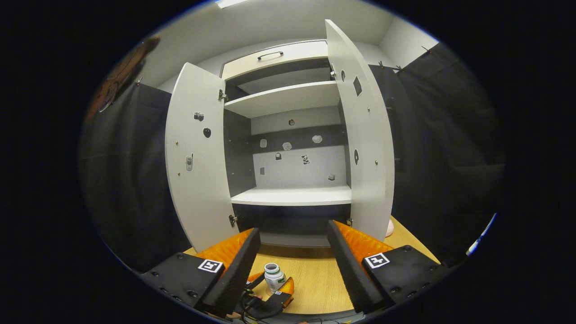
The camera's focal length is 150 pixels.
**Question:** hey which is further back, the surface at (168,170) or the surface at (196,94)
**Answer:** the surface at (196,94)

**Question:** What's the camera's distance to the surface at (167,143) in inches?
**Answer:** about 11.0 inches

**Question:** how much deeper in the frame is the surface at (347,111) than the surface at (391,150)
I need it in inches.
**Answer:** about 8.3 inches

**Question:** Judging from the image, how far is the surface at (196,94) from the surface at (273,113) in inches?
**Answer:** about 20.8 inches

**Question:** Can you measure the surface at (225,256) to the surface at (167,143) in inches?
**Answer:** about 14.6 inches

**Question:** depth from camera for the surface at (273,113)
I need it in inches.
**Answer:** about 32.8 inches

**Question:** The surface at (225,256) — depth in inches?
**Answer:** about 3.2 inches

